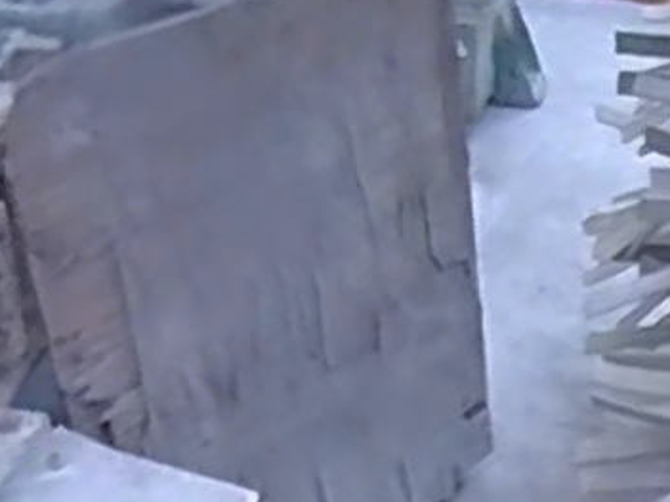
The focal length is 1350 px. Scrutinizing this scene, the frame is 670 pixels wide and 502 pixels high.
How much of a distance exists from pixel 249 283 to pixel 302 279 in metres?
0.071

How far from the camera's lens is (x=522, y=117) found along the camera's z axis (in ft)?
9.023

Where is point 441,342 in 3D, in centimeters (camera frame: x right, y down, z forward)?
(13.7, 11.7, 173.0)

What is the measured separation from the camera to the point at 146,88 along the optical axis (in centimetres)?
142.0

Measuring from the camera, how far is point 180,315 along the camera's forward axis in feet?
5.039

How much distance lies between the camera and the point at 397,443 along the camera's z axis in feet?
5.747

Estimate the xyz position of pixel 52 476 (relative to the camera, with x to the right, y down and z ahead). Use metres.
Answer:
(-0.279, 0.223, 1.404)

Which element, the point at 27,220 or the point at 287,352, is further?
the point at 287,352

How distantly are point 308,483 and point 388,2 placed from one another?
1.972ft

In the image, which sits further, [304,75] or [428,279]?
[428,279]

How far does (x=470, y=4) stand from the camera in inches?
97.49

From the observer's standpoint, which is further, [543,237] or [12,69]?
[543,237]

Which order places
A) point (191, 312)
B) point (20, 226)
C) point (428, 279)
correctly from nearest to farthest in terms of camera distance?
point (20, 226)
point (191, 312)
point (428, 279)

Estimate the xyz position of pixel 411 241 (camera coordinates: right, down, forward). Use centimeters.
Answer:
(9.5, -1.2, 167.9)

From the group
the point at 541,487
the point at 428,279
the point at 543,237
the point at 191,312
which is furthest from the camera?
the point at 543,237

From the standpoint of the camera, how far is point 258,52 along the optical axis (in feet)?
4.863

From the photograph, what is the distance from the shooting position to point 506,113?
2736mm

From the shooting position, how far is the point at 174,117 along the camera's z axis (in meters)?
1.453

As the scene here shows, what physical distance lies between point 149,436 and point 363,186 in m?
0.375

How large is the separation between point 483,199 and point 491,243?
15.7cm

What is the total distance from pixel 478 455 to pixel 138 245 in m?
0.641

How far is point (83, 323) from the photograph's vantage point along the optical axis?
146.9 centimetres

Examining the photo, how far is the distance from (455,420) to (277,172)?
1.534 ft
